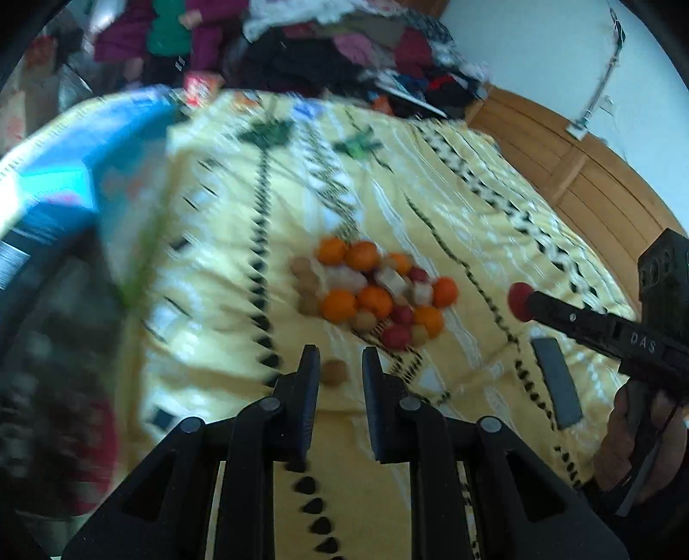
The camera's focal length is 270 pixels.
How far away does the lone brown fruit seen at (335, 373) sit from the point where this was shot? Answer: Roughly 8.4 inches.
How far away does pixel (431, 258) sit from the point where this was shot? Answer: Roughly 15.4 inches.
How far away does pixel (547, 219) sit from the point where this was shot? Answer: Roughly 22.4 inches.
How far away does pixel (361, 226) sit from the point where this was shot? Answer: Roughly 15.8 inches.
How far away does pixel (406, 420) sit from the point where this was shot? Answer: Roughly 2.8 inches.
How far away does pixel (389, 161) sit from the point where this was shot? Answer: Roughly 26.5 inches.
